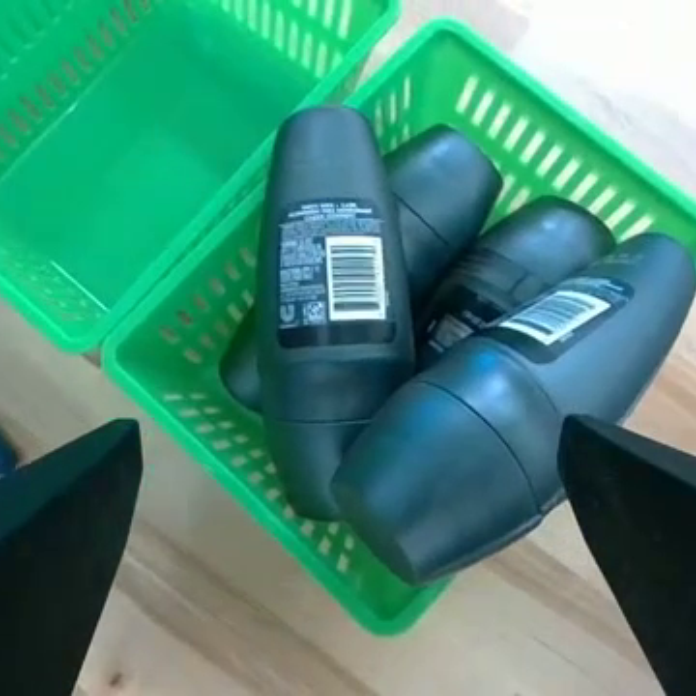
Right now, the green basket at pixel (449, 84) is 6 inches from the gripper tips.
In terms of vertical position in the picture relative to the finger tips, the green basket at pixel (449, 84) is further up.
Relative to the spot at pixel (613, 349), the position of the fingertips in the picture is lower.
